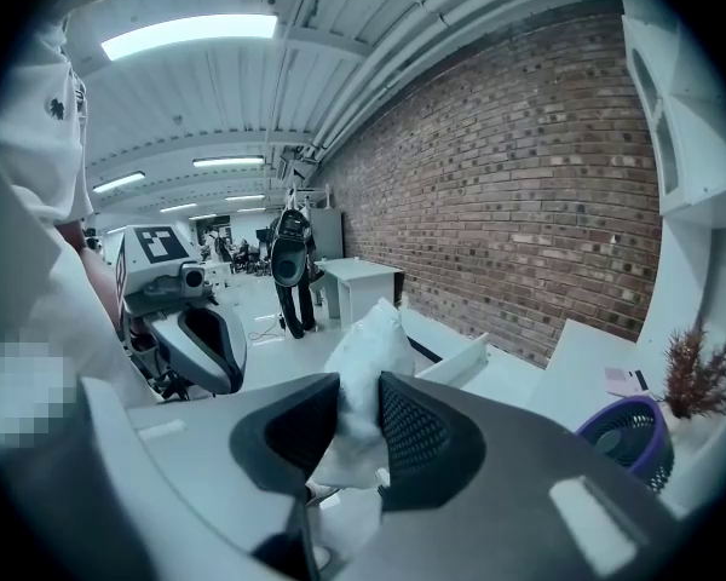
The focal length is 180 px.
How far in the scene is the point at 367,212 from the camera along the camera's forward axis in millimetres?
2183

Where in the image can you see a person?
[305, 308]

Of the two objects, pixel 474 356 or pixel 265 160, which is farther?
pixel 265 160

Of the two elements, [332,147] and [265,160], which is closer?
[332,147]

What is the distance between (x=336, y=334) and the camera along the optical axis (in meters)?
2.056

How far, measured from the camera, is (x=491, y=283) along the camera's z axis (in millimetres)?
1035

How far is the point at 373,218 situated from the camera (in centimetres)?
209.5

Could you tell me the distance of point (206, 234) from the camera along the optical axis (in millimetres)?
4492

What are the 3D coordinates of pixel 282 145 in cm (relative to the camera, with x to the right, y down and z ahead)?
(-156.7, -281.0, 283.0)

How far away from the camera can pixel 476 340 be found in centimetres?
58.6

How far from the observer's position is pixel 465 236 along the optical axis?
114.3cm

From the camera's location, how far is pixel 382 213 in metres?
1.915

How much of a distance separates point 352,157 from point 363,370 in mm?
2853

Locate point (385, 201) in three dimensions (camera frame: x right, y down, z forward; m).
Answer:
(0.239, -0.951, 1.830)

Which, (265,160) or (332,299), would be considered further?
(265,160)

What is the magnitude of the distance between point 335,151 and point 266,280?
3604mm

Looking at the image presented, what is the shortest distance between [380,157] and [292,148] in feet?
7.932

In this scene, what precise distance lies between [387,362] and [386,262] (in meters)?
1.965
